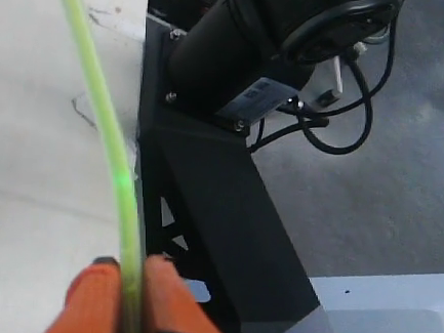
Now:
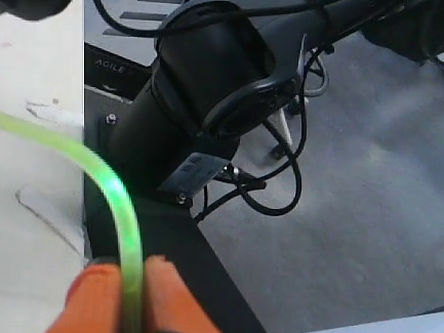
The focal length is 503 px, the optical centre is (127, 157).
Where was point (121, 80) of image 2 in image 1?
[173, 6]
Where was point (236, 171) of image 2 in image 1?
[300, 105]
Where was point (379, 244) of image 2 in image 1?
[416, 204]
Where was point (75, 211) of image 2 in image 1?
[129, 126]
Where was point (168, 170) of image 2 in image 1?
[231, 94]
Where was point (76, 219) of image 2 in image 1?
[130, 134]
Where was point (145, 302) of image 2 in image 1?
on the gripper
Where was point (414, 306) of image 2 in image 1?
[441, 269]
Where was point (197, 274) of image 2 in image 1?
[244, 204]
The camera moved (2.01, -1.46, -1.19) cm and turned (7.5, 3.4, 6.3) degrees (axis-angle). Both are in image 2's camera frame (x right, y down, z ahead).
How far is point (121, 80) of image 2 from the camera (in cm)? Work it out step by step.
Match in image 1: (173, 6)
Lens distortion: small
Corrected for the turn = (173, 6) rotated by (-7.5, -3.4, -6.3) degrees = (129, 73)
Shift in x = 129 - 121 = 8 px, too small to triangulate
Depth ≈ 145.2 cm
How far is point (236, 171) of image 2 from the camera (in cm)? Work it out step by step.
Match in image 1: (300, 105)
Lens distortion: small
Corrected for the turn = (300, 105) rotated by (-7.5, -3.4, -6.3) degrees = (263, 155)
Shift in x = 263 - 236 = 27 px
Pixels from centre = 263 - 127 = 136 px
Depth = (focal length · move right - pixels from centre · move ahead) / shift = (503 · 2.01 - 136 · (-1.19)) / 27 = (1011.03 - (-161.84)) / 27 = 1172.87 / 27 = 43.4 cm
